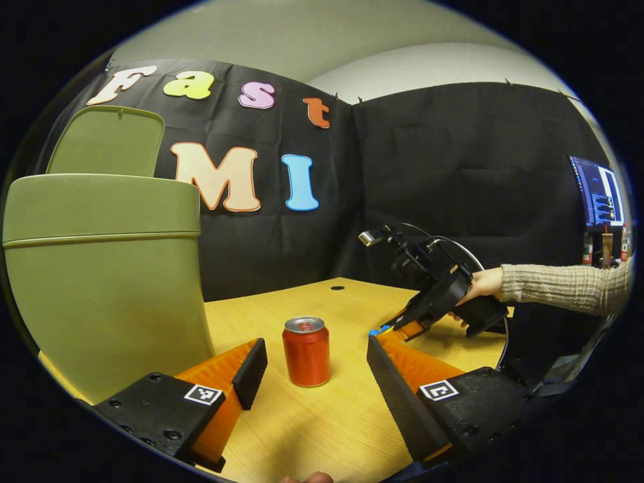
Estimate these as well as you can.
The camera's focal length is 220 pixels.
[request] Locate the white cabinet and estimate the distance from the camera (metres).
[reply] No white cabinet in view, so I can't say.
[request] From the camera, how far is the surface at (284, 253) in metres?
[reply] 0.834 m
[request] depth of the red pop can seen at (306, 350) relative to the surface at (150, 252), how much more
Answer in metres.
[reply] 0.104 m
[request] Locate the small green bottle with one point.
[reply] There isn't a small green bottle in this view.
